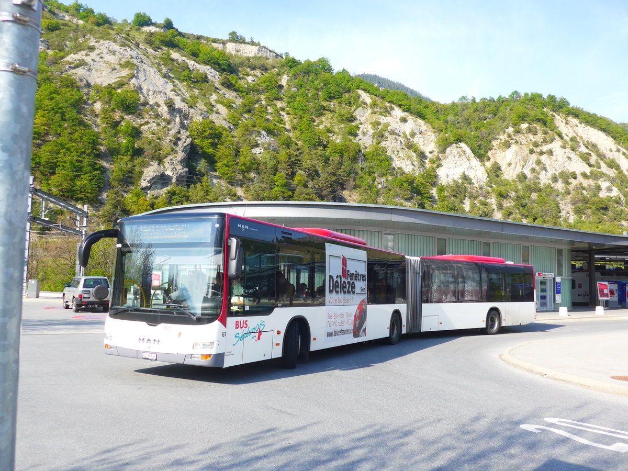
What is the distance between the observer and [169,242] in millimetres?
8633

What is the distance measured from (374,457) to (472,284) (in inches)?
600

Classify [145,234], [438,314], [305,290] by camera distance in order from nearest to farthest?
[145,234], [305,290], [438,314]

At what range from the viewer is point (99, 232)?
8.48 m

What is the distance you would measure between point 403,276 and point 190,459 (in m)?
12.7

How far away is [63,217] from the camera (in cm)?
6800

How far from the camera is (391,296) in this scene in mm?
15664

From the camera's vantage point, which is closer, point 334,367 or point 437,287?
point 334,367

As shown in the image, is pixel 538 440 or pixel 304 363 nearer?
pixel 538 440

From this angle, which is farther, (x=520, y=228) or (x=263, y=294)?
(x=520, y=228)

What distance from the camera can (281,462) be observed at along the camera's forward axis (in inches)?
184

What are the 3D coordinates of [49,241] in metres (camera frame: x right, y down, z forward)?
(-28.64, 0.65, 54.06)

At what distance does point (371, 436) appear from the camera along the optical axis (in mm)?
5641

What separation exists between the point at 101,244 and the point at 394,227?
32.3m

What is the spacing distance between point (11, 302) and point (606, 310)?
50233mm

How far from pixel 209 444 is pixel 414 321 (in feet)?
43.3

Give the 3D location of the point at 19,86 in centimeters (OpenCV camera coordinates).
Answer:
(-128, -65, 216)

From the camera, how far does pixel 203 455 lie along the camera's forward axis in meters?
4.79

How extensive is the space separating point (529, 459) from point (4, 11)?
563 centimetres

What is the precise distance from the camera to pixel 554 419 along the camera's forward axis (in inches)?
271

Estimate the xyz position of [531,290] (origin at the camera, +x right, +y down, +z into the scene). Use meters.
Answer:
(9.47, 2.40, 21.70)

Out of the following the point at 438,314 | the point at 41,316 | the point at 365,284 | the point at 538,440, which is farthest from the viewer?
the point at 41,316

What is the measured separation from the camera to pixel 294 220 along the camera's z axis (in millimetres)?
26750
